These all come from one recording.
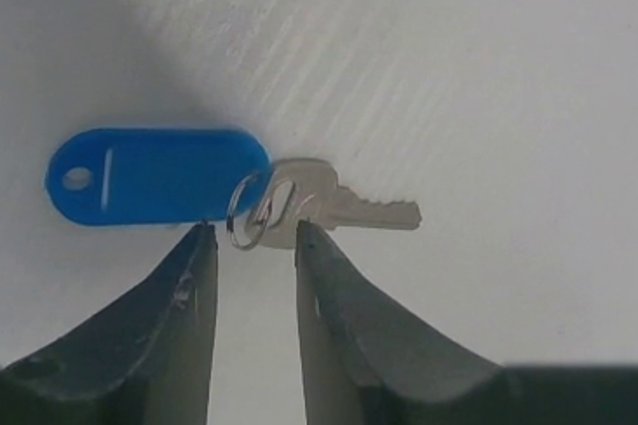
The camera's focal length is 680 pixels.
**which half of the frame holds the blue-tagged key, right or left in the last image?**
left

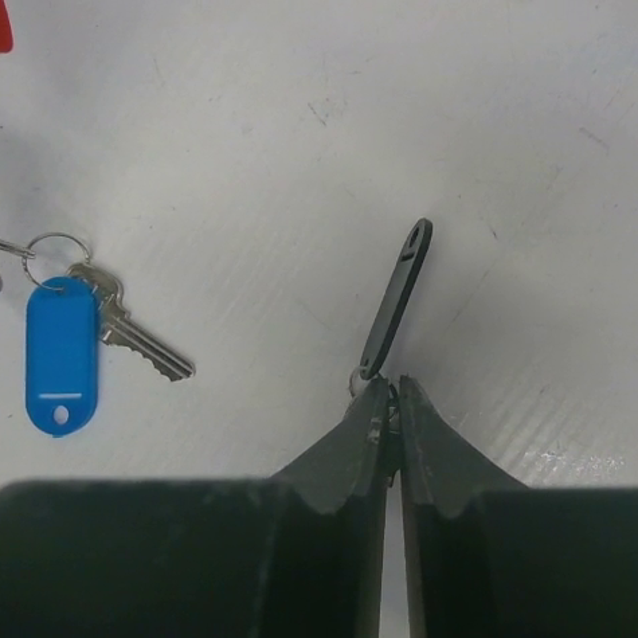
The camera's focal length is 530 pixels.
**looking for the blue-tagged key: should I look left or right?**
left

